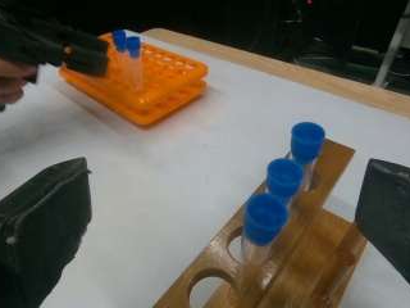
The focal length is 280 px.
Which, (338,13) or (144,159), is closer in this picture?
(144,159)

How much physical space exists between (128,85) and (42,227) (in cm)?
30.9

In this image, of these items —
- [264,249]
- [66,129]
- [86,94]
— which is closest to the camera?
[264,249]

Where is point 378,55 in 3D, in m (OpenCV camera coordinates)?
(1.140, -0.645, 1.866)

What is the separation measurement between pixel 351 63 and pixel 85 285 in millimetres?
2035

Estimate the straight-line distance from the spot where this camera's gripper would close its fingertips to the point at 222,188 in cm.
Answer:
17.2

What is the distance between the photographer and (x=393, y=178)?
0.246 feet

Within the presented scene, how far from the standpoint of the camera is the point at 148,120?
1.127 feet

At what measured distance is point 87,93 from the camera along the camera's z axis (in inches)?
16.11

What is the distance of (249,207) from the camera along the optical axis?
0.360ft

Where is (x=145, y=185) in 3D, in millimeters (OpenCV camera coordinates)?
(-62, 33, 287)

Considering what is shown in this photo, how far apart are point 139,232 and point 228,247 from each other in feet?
0.409

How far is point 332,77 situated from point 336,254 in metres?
0.408

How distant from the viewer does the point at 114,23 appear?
130.8 cm

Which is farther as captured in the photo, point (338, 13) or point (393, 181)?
point (338, 13)

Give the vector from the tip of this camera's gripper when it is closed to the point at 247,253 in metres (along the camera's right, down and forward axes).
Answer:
(0.015, 0.036, 0.013)

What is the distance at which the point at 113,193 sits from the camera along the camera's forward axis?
0.920 feet

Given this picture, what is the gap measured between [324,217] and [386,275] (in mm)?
57

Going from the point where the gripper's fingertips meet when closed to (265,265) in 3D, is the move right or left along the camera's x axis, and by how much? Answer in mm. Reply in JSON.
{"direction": "right", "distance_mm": 25}

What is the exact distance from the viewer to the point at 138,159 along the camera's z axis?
31.6 cm

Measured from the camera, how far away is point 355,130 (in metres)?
0.344

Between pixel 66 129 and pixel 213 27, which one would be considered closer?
pixel 66 129

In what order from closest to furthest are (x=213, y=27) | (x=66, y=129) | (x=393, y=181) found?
1. (x=393, y=181)
2. (x=66, y=129)
3. (x=213, y=27)

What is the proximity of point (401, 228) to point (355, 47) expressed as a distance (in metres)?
2.174

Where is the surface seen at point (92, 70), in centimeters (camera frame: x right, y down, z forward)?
(-12.2, -9.2, 29.7)

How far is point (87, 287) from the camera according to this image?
0.690 feet

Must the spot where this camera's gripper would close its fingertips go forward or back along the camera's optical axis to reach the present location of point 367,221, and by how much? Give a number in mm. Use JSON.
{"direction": "back", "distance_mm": 27}
